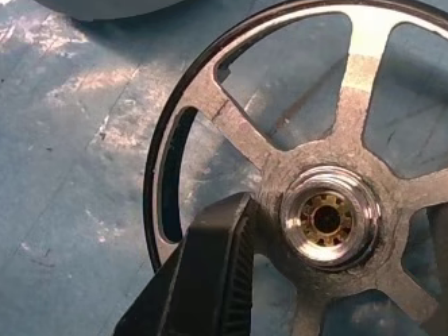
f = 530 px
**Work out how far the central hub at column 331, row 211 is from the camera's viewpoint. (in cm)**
9 centimetres

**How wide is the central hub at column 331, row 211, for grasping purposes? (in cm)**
2 centimetres

